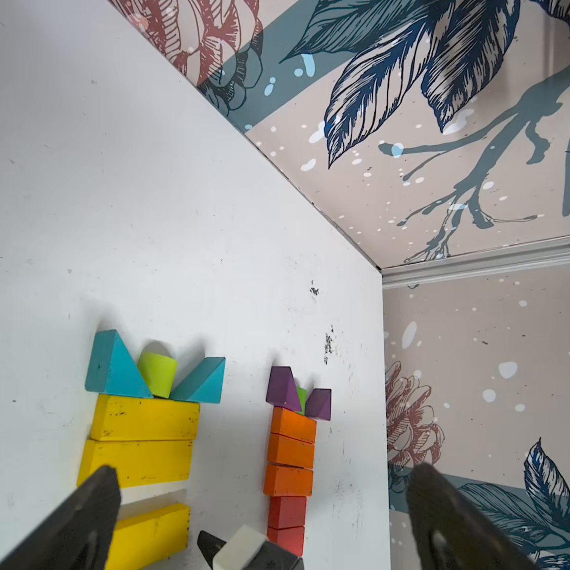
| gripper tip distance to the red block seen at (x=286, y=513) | 355mm. |
